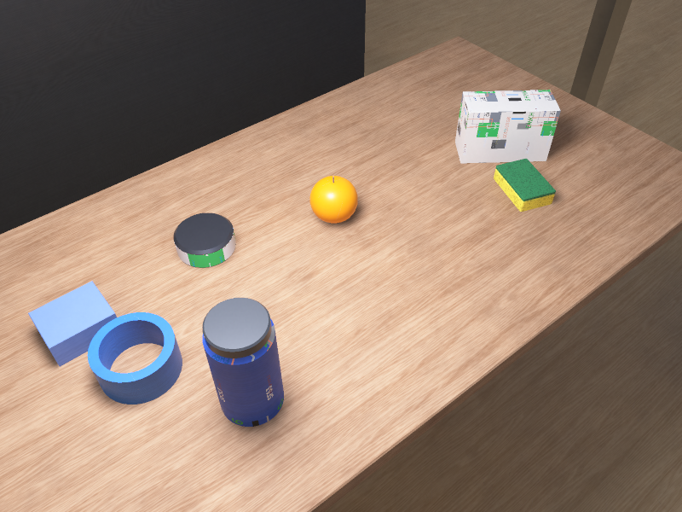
measured depth of point 546,141: 101 centimeters.
the can at 205,240 distance from lens: 87 centimeters.
true distance the can at 205,240 to the sponge at 524,184: 49 centimeters.
